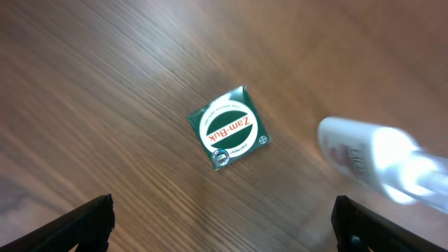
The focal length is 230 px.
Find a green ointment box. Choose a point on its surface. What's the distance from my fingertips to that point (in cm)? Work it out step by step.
Where the fingertips would meet: pixel (223, 206), depth ≈ 9.5 cm
Green ointment box: pixel (226, 123), depth ≈ 22.2 cm
Ahead = object depth - fingertip depth = 22.2 - 9.5 = 12.7 cm
Right of the fingertips ≈ 0.2 cm
Down from the fingertips ≈ -3.6 cm
Total distance = √(ahead² + right² + down²) = √(12.7² + 0.2² + (-3.6)²) = 13.2 cm
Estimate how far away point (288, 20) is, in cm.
24.2
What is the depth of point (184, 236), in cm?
25.9
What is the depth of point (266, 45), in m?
0.24
